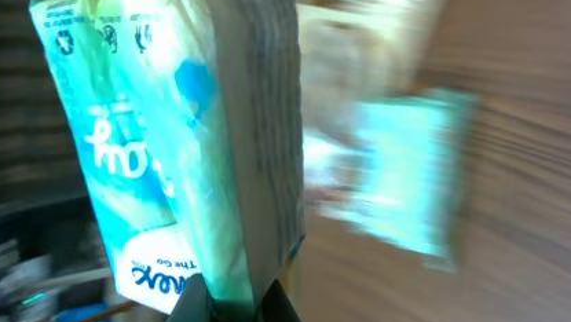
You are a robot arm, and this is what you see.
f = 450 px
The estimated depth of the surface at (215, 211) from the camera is 7.5cm.
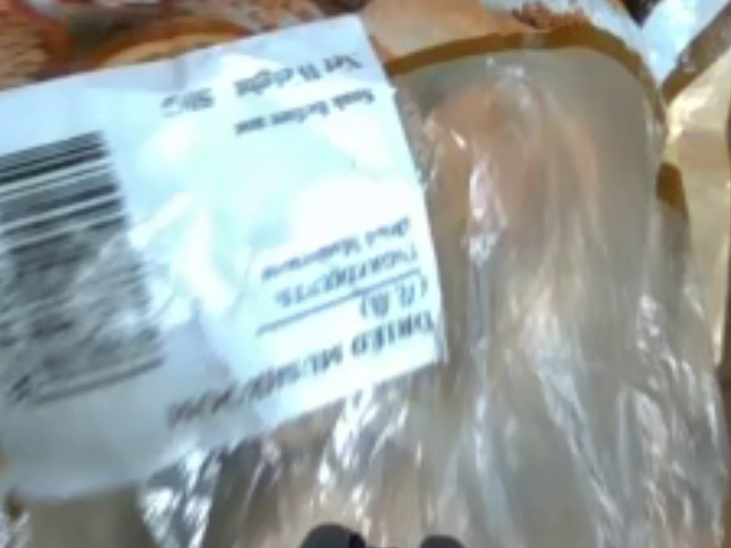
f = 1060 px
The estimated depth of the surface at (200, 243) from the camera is 10.5cm.
